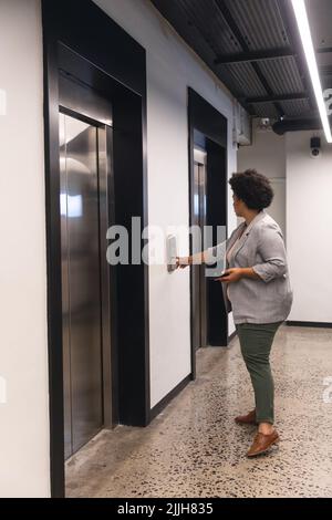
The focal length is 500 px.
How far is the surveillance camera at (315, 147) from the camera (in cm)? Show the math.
Edge pixels: (315, 136), (315, 156)
True size ~ 26.4 cm
Size in the image = 156 - 136 = 20 px
Depth = focal length * true size / size in the image = 500 * 26.4 / 20 = 660.0 cm
